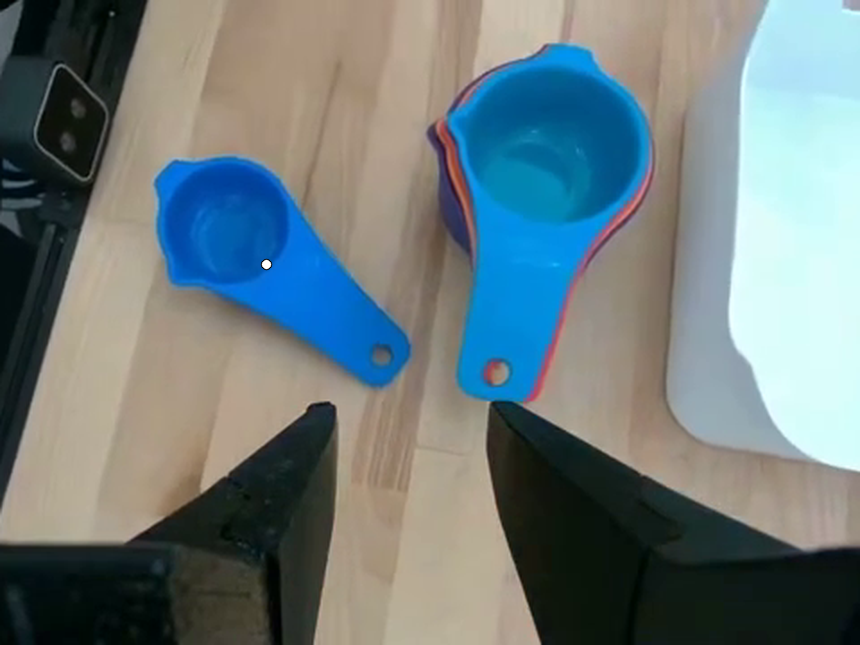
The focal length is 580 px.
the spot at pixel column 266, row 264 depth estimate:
11 inches
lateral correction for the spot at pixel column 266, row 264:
2 inches to the left
